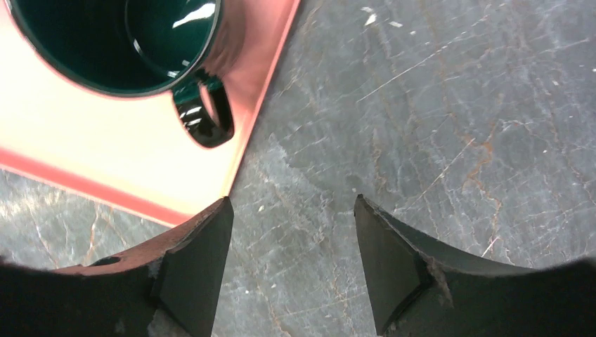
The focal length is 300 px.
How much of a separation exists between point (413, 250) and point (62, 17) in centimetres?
18.4

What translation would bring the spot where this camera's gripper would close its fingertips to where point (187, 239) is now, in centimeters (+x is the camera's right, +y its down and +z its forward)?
(-3.2, 0.4, -5.8)

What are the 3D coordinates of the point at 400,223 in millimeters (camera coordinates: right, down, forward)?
(37, 19, 106)

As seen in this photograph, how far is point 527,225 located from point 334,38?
217 mm

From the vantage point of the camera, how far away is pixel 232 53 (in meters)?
0.194

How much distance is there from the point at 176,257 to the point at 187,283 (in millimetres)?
13

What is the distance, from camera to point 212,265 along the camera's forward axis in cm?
11.3

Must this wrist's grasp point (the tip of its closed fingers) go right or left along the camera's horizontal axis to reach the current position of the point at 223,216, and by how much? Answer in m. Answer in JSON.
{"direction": "left", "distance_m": 0.029}

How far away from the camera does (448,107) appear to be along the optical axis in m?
0.221

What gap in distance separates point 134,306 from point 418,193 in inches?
8.71

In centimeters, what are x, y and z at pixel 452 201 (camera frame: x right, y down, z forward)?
(12.5, 2.5, 24.2)

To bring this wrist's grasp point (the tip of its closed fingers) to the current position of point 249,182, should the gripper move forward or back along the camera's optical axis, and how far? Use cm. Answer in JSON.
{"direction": "forward", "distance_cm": 8.7}

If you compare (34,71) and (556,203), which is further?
(556,203)

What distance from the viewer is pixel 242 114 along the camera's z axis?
0.717 feet

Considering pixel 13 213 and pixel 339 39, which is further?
pixel 13 213

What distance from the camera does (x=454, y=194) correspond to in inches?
9.45

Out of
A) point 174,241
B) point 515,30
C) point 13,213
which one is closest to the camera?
point 174,241

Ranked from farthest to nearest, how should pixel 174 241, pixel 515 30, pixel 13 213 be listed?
pixel 13 213, pixel 515 30, pixel 174 241

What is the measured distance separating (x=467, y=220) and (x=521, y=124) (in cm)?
8.3

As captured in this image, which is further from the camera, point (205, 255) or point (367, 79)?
point (367, 79)

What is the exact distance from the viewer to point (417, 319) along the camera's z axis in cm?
7.4

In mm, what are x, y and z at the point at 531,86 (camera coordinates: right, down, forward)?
(170, -60, 217)

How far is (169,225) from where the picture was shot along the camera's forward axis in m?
0.229

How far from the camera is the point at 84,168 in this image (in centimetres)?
22.9

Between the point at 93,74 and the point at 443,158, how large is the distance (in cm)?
23.0

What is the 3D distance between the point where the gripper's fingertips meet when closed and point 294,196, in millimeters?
90

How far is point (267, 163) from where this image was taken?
23.2cm
